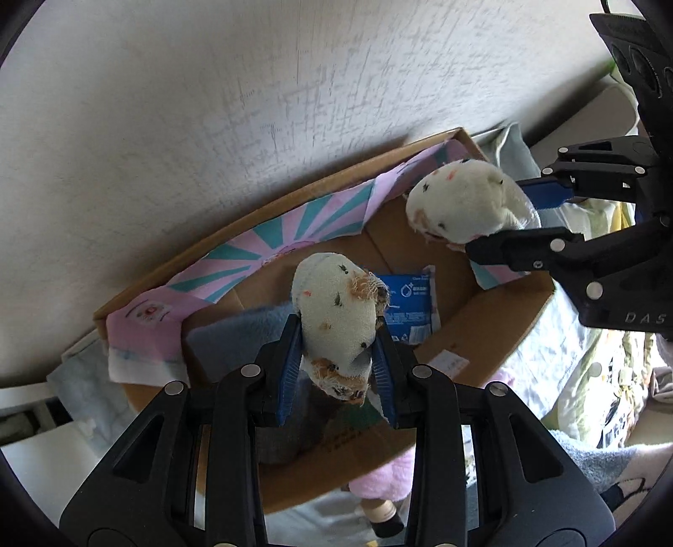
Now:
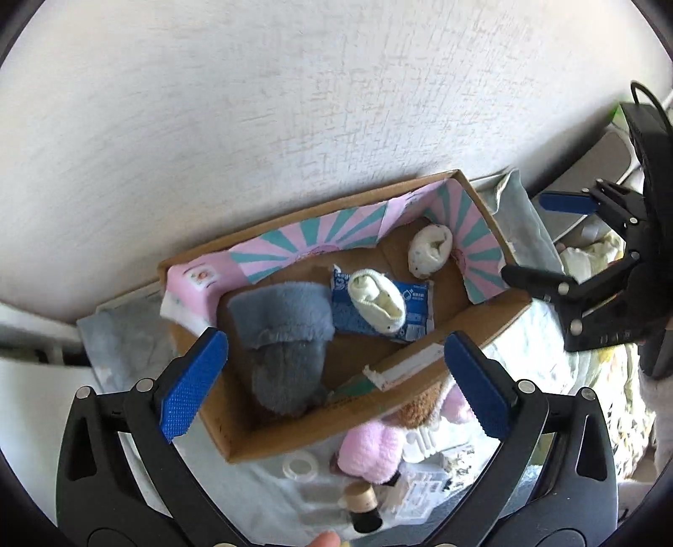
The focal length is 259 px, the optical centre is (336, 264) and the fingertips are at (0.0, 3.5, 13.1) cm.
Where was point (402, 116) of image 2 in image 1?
[390, 58]
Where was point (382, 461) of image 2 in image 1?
[397, 483]
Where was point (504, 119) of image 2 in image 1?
[514, 65]
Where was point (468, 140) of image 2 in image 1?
[472, 90]
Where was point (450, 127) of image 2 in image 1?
[454, 72]
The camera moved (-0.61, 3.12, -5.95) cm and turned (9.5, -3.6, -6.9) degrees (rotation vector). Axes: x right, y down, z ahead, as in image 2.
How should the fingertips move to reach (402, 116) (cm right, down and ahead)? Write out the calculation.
Match in image 1: (390, 58)
Lens distortion: too large to triangulate
Depth ≈ 16.7 cm
Right of the camera ≈ 4.9 cm
Down from the camera ≈ -11.1 cm
From the fingertips = (right, down, depth) - fingertips = (4.9, -11.1, 16.7) - (0.0, 3.5, 13.1) = (4.9, -14.6, 3.6) cm
Is that point where the fingertips would close? no
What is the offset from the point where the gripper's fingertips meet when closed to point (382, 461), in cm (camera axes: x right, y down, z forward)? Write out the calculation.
Match in image 1: (397, 483)
Lens distortion: too large to triangulate
Depth ≈ 18.1 cm
Right of the camera ≈ 4.2 cm
Down from the camera ≈ 17.8 cm
From the fingertips = (right, down, depth) - fingertips = (4.2, 17.8, 18.1) - (0.0, 3.5, 13.1) = (4.2, 14.3, 5.0) cm
Is that point where the fingertips would close? no
